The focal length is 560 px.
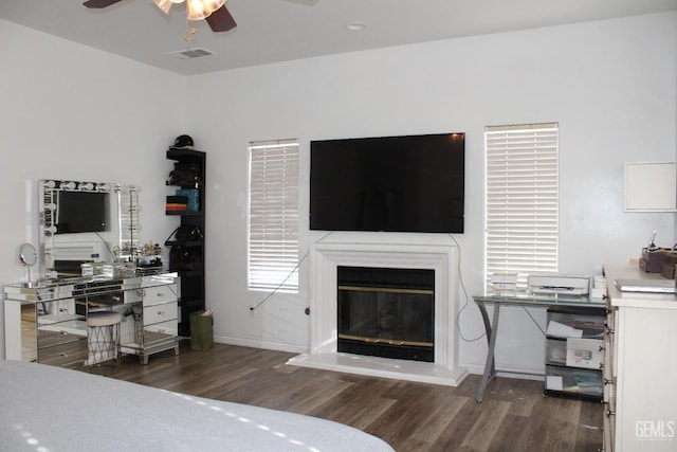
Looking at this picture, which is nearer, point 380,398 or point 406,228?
point 380,398

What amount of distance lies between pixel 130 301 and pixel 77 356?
0.64 m

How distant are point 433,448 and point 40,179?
11.9ft

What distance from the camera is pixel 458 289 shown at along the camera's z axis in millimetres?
4699

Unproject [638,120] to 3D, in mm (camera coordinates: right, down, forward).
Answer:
(2205, -778, 4129)

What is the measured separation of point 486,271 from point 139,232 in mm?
3267

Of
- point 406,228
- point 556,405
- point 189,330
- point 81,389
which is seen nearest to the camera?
point 81,389

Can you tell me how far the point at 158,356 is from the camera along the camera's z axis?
5.29 meters

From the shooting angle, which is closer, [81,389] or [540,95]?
[81,389]

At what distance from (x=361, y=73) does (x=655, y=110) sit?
2.39 metres

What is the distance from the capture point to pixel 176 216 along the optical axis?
594cm

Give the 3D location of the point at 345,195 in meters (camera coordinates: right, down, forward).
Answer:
(0.06, -0.28, 5.12)

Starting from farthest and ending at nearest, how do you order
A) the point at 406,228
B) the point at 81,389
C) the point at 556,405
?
the point at 406,228
the point at 556,405
the point at 81,389

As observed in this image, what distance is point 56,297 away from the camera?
14.1 feet

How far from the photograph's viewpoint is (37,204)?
4.53 metres

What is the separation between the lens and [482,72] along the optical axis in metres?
4.61

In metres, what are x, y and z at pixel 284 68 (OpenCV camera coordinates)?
(-0.53, -1.53, 5.46)

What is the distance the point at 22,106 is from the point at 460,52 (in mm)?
3552

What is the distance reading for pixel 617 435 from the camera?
6.64 feet

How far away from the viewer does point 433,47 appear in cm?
479

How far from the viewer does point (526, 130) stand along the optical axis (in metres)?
4.50

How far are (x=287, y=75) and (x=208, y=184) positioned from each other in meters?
1.42

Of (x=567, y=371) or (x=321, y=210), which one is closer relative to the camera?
(x=567, y=371)
